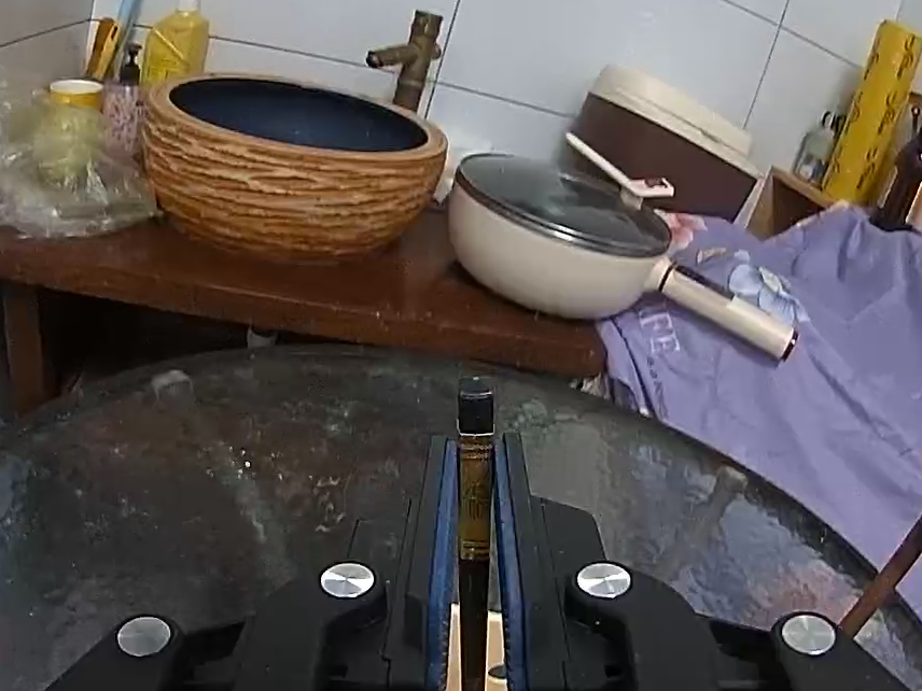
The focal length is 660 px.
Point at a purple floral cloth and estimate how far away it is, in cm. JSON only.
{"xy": [908, 333], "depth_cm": 82.2}
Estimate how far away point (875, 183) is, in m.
1.06
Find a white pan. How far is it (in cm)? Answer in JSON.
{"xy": [555, 241], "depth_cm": 71.5}
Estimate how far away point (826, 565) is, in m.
0.49
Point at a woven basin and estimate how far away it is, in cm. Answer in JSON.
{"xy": [274, 168], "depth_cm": 63.2}
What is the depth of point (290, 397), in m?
0.53
